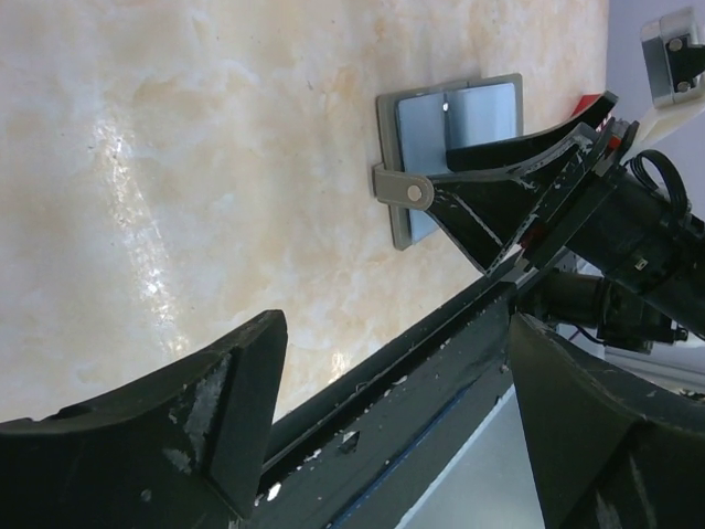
Q: Find the depth of the surface at (374, 208). Answer in cm. Reply in plain English.
A: The camera is 31.3cm from the surface at (374, 208).
Q: What's the depth of the surface at (547, 390) in this frame in cm? Reply in plain English.
A: It's roughly 10.6cm from the lens.
Q: how far is the surface at (374, 208) from the surface at (377, 325) in real life
Answer in cm. Reply in plain English.
A: Roughly 8.2cm in a straight line.
Q: Which sits further from the lens, the surface at (455, 279) or the surface at (567, 180)? Reply in plain English.
A: Looks like the surface at (455, 279).
